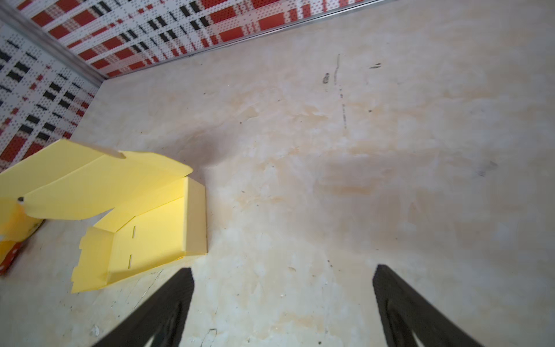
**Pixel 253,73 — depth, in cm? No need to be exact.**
40 centimetres

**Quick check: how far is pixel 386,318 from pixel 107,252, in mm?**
433 millimetres

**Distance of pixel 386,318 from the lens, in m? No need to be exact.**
0.09 metres

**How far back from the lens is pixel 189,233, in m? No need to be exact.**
0.26 metres

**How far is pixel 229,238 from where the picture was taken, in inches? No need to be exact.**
11 inches

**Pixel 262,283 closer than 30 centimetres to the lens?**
Yes

